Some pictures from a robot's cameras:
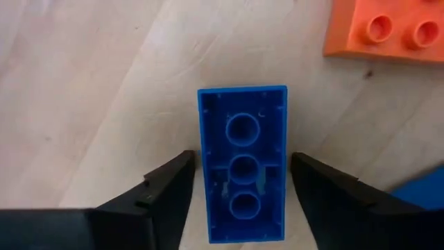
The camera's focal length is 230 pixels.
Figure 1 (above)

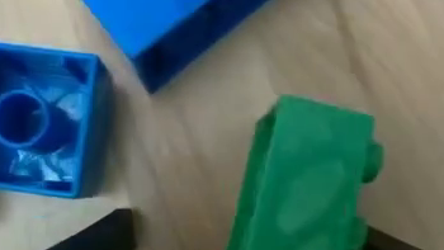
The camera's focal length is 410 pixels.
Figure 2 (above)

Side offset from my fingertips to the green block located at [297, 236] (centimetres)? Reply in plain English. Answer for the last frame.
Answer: 0.7 centimetres to the right.
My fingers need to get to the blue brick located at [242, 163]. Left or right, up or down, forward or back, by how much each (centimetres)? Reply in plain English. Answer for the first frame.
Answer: Should be 0.2 centimetres to the left, 0.8 centimetres up and 1.1 centimetres back.
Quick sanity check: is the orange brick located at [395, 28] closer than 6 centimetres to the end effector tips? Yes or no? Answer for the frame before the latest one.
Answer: No
